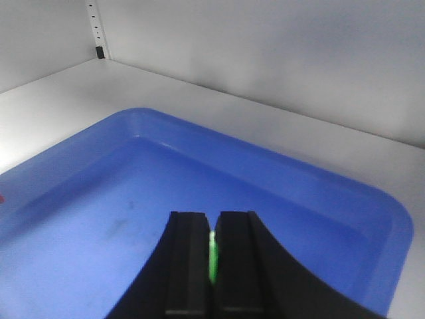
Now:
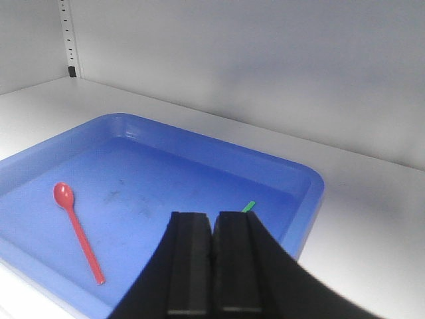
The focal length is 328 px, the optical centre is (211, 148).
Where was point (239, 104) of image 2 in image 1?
[288, 88]
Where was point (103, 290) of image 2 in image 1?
out of view
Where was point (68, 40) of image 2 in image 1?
[93, 16]
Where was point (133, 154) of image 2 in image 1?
[151, 163]
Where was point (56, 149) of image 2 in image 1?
[58, 161]
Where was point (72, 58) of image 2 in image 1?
[98, 37]
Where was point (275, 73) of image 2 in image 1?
[338, 47]
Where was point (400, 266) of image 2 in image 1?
out of view
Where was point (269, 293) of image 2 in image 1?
on the gripper
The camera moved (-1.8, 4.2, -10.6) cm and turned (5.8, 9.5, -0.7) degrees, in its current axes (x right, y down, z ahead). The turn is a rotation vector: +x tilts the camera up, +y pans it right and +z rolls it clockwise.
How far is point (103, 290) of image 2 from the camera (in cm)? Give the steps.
In image 1: out of view, so can't triangulate
Estimated depth ≈ 26.5 cm
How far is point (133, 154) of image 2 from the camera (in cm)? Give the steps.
In image 1: (151, 163)
Lens distortion: small
Without the rotation = (151, 163) rotated by (-5.8, -9.5, 0.7) degrees = (91, 197)
Shift in y = 197 - 154 = 43 px
Pixels from centre = 197 - 148 = 49 px
Depth = (focal length × move down - pixels from centre × move ahead) / shift = (328 × 4.2 - 49 × (-10.6)) / 43 = (1377.6 - (-519.4)) / 43 = 1897 / 43 = 44.1 cm
